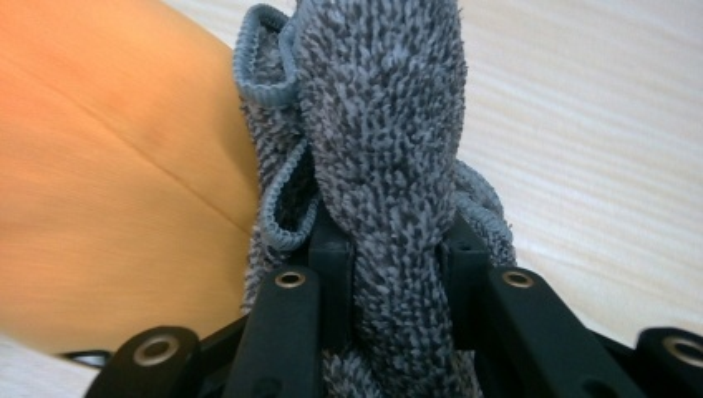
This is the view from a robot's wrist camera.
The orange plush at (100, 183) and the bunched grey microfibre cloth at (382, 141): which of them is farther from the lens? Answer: orange plush
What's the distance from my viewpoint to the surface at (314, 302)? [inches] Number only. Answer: 2.5
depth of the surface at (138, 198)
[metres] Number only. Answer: 0.117
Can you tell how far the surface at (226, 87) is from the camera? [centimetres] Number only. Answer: 11.0
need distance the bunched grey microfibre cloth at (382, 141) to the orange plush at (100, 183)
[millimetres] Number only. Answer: 97
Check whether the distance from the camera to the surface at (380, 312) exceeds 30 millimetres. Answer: yes
